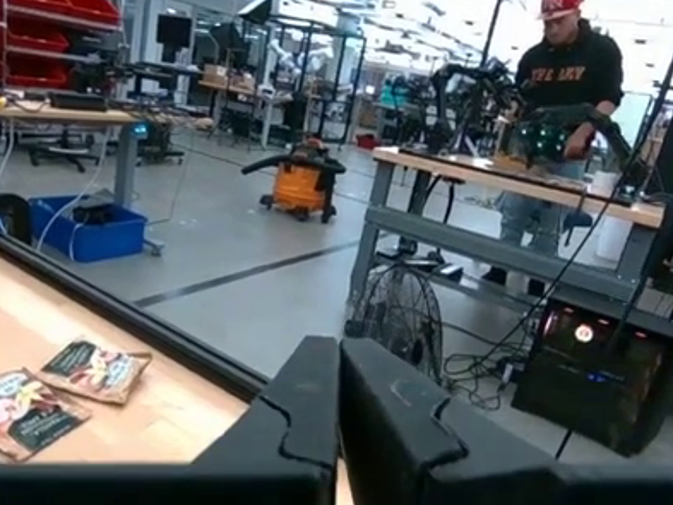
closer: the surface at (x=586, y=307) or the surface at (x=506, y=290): the surface at (x=586, y=307)
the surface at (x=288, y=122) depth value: 18.0 feet
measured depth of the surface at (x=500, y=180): 7.7 feet
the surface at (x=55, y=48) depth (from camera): 13.5 feet
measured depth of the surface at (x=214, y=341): 7.3 feet
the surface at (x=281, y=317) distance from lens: 8.4 feet
